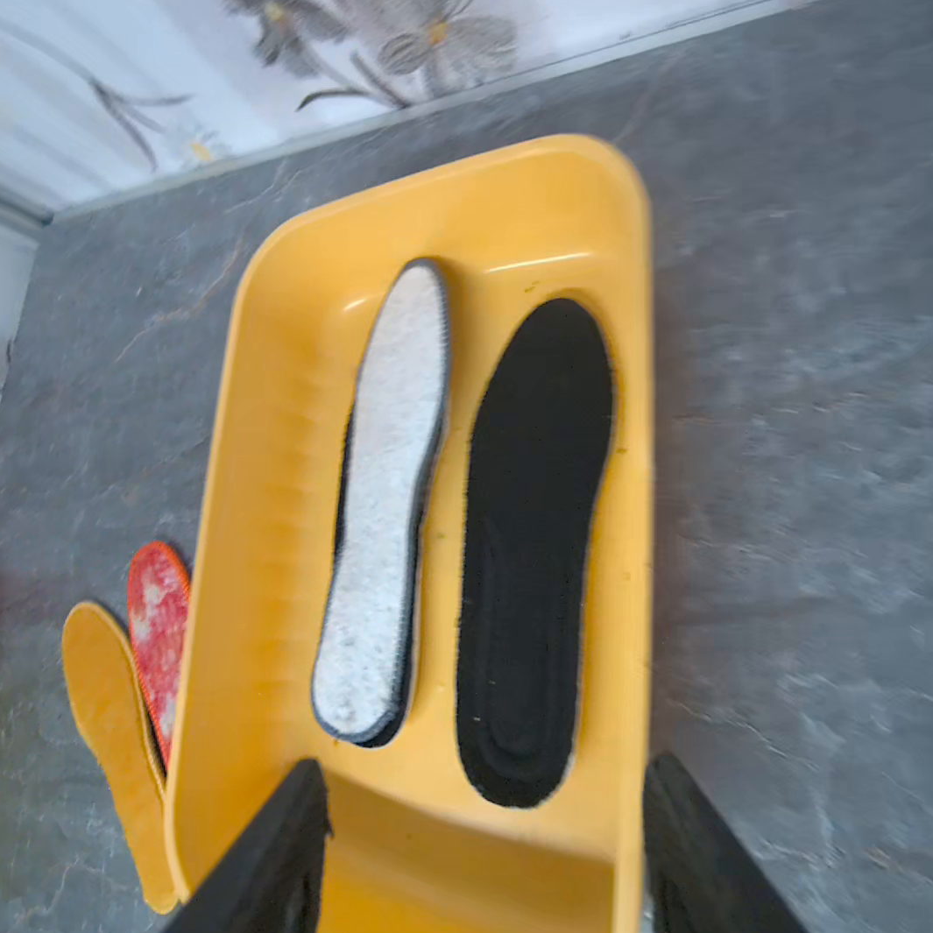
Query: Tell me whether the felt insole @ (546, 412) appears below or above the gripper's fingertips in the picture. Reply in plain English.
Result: In the picture, the felt insole @ (546, 412) is above the gripper's fingertips.
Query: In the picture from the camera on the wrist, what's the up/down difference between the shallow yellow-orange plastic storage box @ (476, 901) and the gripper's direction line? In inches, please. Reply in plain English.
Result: It's 8.6 inches down.
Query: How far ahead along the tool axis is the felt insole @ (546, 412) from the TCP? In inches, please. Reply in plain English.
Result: About 8.8 inches along the axis.
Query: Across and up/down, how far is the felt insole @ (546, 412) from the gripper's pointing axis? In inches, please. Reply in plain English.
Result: You'd move 1.4 inches right and 1.1 inches down.
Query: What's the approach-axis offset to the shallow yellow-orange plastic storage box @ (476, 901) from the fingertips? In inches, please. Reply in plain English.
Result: Looks like 4.1 inches.
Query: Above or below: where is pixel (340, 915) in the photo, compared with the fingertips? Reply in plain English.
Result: In the photo, pixel (340, 915) is below the fingertips.
